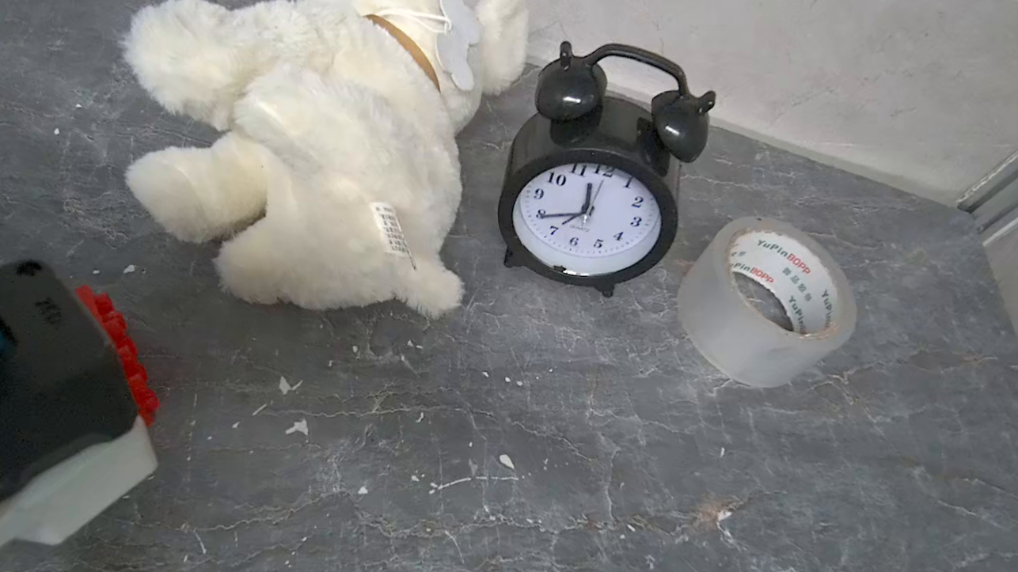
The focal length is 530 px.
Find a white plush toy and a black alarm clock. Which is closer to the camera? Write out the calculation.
White plush toy: pixel (341, 81), depth ≈ 22.4 cm
Black alarm clock: pixel (599, 154), depth ≈ 26.5 cm
Compare the depths: 22.4 < 26.5
Answer: white plush toy
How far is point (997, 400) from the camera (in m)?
0.39
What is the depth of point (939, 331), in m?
0.41
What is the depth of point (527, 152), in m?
0.28
